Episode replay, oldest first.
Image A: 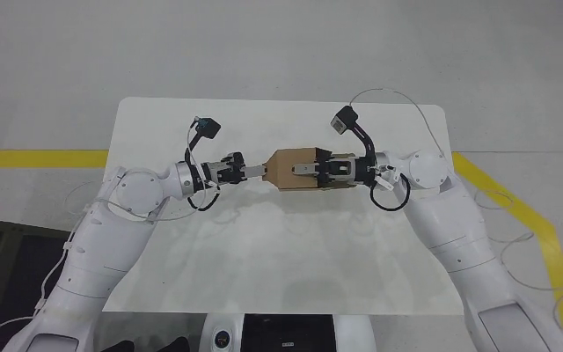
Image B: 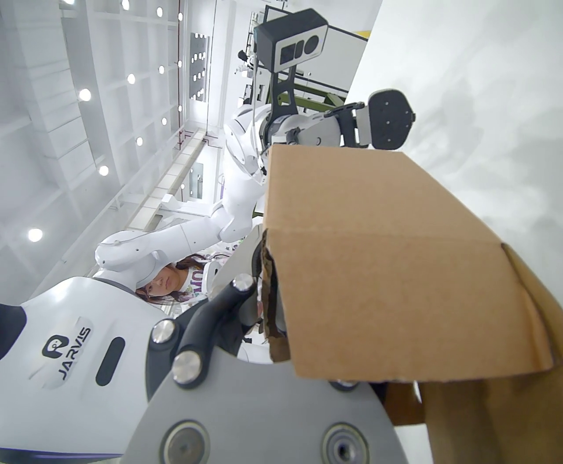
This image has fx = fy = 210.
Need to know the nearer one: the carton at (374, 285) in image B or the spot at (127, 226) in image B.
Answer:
The carton at (374, 285) in image B
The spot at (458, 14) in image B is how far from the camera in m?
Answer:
Roughly 0.23 m
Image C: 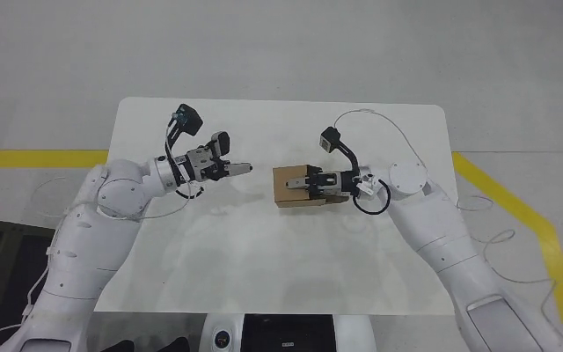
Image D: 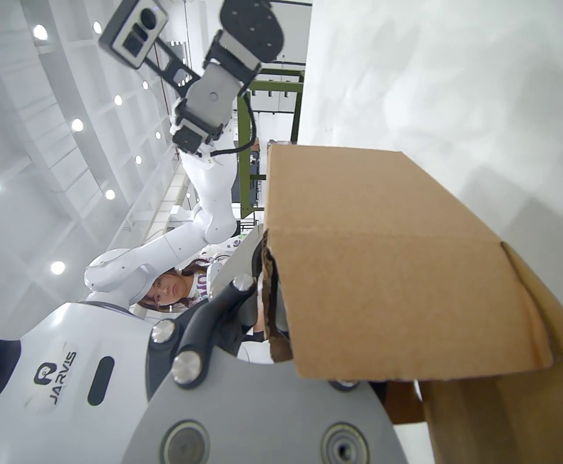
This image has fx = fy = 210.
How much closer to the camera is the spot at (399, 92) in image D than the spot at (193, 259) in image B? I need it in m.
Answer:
0.76 m
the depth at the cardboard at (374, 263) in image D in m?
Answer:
Roughly 0.06 m
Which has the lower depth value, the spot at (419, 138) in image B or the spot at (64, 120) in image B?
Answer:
The spot at (419, 138) in image B
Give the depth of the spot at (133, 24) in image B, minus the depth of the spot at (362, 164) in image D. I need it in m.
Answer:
3.95 m
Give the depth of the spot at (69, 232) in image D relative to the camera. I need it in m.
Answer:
Roughly 3.76 m
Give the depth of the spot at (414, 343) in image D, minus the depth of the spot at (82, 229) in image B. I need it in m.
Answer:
-3.92 m
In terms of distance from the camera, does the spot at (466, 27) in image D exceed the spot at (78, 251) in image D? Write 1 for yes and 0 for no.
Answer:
0
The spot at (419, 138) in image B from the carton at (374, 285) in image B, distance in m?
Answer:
Roughly 0.31 m
